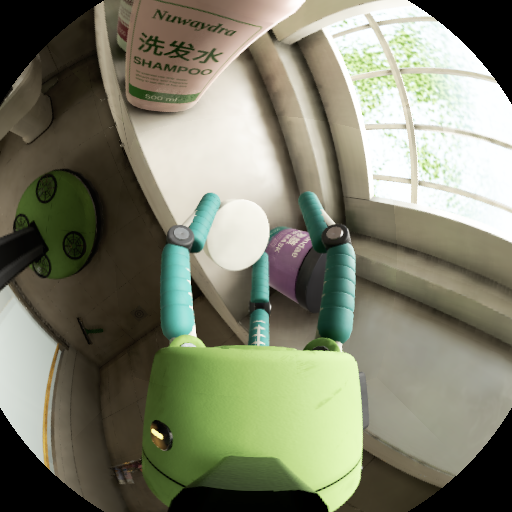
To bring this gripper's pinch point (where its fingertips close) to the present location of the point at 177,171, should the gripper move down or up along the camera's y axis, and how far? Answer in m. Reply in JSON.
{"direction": "up", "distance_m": 0.061}

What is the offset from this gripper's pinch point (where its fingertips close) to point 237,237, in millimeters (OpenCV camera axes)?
(-17, 6, 5)

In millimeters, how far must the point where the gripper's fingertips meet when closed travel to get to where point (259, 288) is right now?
45

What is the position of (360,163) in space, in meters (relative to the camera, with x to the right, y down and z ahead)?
(0.137, -0.121, 0.185)

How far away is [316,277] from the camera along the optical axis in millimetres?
164

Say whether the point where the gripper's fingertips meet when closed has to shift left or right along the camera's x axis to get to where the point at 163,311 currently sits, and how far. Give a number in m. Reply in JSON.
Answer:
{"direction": "left", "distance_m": 0.038}

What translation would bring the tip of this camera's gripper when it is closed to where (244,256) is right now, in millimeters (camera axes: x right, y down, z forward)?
(-12, 20, 14)

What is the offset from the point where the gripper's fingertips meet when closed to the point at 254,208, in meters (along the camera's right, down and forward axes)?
(-0.004, -0.017, 0.007)

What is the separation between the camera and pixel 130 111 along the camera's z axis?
9.7cm

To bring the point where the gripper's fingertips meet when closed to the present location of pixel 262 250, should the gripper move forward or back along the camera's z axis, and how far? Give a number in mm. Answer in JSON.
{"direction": "forward", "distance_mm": 23}

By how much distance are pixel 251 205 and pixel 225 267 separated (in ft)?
0.168

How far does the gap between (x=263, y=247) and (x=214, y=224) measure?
0.162ft

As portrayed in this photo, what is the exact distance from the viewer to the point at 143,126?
11.1 centimetres

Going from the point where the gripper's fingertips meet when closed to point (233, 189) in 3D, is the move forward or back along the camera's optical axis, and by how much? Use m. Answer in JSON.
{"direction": "forward", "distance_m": 0.059}

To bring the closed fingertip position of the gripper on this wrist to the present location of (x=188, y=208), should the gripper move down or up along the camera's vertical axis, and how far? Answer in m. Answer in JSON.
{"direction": "up", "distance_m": 0.027}

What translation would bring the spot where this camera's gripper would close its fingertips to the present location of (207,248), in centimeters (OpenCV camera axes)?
(-3.7, 1.5, -0.6)

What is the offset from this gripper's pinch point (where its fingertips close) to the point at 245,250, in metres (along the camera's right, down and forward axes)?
(-0.011, 0.016, 0.013)

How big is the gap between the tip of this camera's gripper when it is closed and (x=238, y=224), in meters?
0.016

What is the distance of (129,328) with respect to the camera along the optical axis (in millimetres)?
994

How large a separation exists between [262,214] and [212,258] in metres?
0.053
